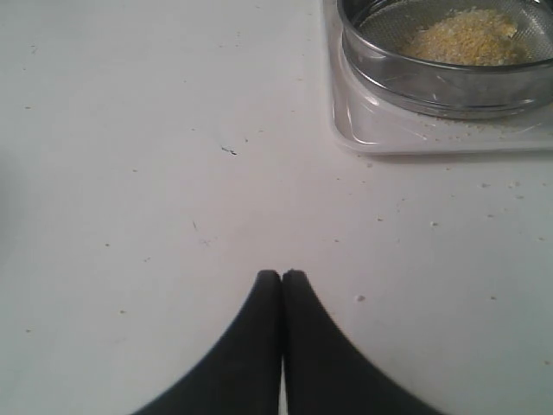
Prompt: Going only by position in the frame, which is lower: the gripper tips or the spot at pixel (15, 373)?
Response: The spot at pixel (15, 373)

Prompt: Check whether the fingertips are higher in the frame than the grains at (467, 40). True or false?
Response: False

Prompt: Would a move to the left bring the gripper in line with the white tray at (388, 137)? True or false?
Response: False

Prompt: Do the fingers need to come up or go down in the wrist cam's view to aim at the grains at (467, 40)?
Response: up

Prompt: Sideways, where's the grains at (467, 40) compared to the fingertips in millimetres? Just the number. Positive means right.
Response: +151

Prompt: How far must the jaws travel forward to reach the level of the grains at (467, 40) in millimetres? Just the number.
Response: 261

